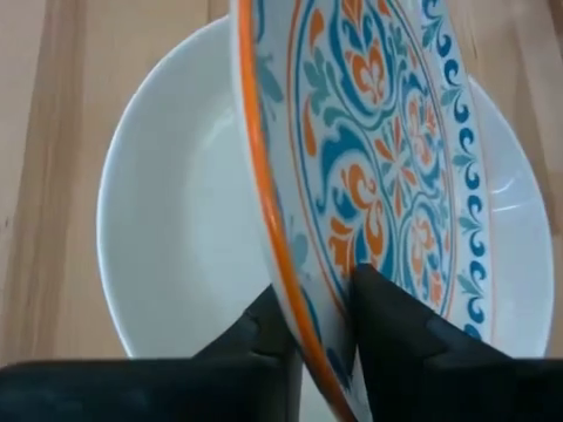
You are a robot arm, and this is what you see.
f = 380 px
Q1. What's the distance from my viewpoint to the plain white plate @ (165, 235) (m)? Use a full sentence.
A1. The z-distance from the camera to the plain white plate @ (165, 235) is 0.157 m.

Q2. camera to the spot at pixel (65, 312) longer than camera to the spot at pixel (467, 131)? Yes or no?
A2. no

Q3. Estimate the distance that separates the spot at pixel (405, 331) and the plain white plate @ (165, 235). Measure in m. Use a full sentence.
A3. The estimated distance from the plain white plate @ (165, 235) to the spot at pixel (405, 331) is 0.114 m.

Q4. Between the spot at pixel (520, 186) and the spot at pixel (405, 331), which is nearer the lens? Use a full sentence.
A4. Weighing the spot at pixel (405, 331) against the spot at pixel (520, 186) for camera distance, the nearer is the spot at pixel (405, 331).

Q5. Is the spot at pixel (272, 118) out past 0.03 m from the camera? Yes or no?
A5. yes

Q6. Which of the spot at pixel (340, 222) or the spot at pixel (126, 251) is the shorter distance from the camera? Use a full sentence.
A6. Comparing the spot at pixel (340, 222) and the spot at pixel (126, 251), the smaller distance from the camera belongs to the spot at pixel (340, 222).

